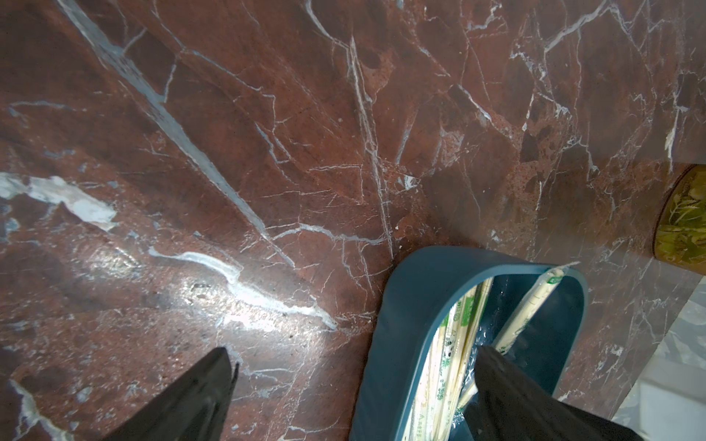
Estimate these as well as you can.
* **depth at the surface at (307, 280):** 169mm
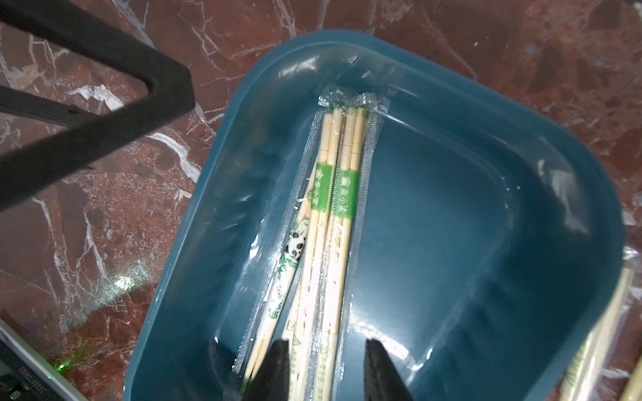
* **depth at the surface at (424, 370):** 191mm
